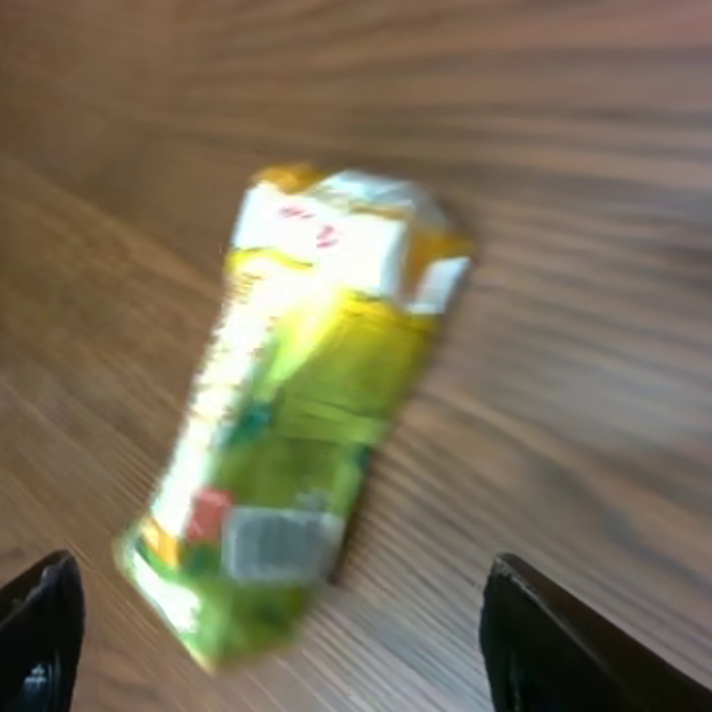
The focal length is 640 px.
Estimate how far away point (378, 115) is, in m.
0.202
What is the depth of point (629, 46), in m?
0.163
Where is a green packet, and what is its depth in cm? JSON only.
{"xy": [349, 258], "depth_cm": 15.2}
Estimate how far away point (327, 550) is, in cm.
19.4
